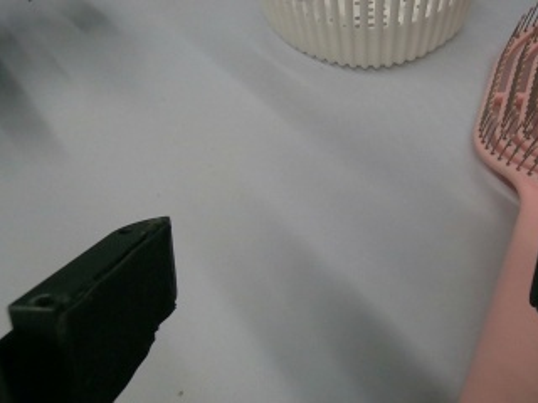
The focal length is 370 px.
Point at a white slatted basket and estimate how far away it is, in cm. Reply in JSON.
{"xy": [353, 32], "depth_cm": 20.0}
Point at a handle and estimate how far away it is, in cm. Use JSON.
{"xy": [515, 368], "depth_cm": 12.5}
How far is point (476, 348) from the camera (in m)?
0.14
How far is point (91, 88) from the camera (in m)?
0.25
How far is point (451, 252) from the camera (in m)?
0.17
